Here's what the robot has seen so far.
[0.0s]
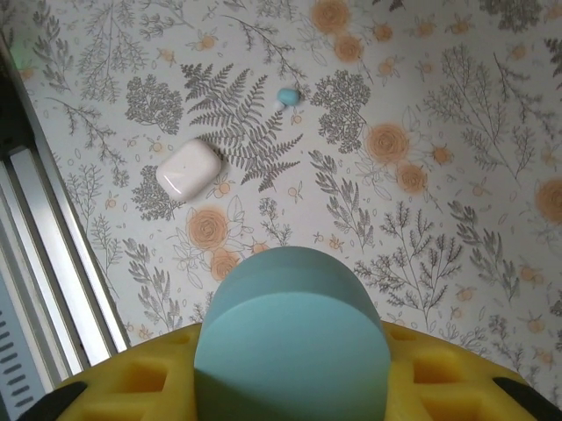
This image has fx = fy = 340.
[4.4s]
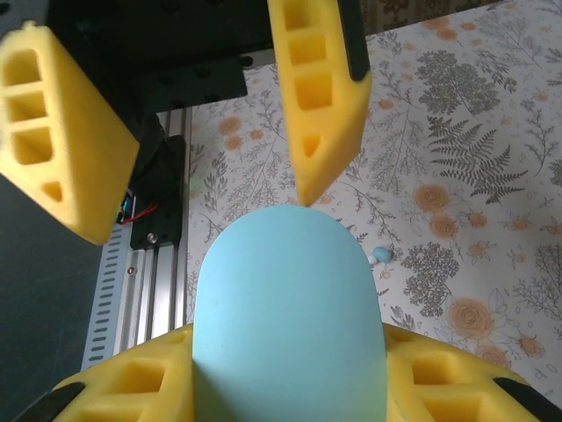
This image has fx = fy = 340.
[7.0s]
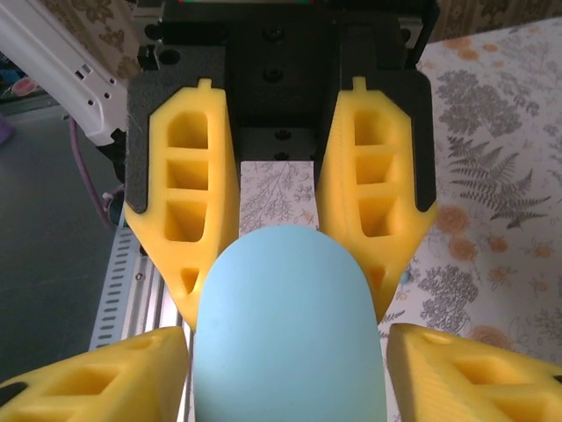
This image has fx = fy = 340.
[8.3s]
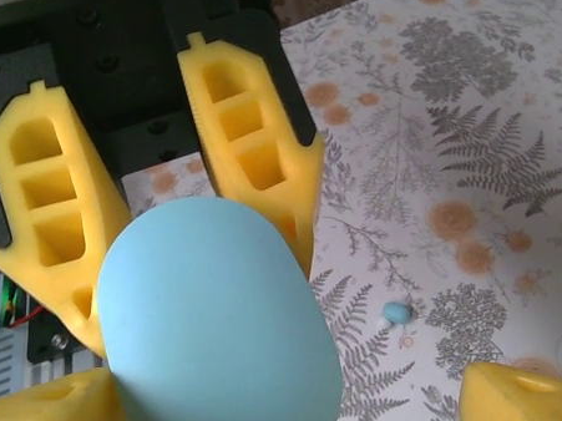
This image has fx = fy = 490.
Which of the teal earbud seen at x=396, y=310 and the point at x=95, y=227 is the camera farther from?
The teal earbud seen at x=396, y=310.
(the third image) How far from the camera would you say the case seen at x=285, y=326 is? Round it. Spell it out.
Seven centimetres.
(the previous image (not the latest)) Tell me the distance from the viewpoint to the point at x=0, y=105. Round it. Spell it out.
Seventy-six centimetres.
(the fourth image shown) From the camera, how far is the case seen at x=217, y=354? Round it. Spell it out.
Nine centimetres.
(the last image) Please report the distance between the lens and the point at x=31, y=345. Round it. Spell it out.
Forty-five centimetres.
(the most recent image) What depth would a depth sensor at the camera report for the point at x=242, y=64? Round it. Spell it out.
Twelve centimetres.
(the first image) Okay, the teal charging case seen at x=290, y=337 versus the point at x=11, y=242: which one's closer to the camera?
The teal charging case seen at x=290, y=337.
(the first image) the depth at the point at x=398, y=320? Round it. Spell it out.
Thirty-two centimetres.
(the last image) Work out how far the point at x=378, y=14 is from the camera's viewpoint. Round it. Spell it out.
Sixty-one centimetres.
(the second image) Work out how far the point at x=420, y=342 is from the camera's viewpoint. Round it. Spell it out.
Eight centimetres.
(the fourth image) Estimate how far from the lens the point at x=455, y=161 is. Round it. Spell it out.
Forty-six centimetres.
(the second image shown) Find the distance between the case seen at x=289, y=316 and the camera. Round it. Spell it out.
Seven centimetres.
